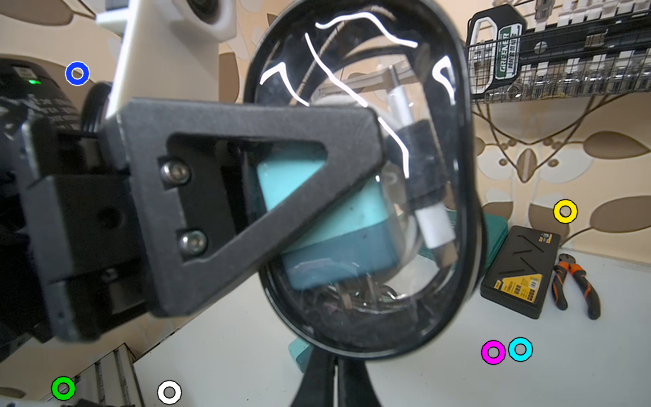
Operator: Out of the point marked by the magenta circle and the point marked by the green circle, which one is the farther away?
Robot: point marked by the green circle
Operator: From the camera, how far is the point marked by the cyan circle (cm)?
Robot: 35.2
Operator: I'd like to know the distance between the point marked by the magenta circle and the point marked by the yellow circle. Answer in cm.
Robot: 37.2
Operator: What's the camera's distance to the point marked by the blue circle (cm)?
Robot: 41.4
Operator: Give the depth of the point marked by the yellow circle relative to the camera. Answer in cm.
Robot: 51.2
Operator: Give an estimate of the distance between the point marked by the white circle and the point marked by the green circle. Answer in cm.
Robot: 24.8
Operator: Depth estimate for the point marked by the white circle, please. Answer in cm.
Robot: 40.1
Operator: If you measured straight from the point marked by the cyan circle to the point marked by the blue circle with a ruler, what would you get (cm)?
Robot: 87.0
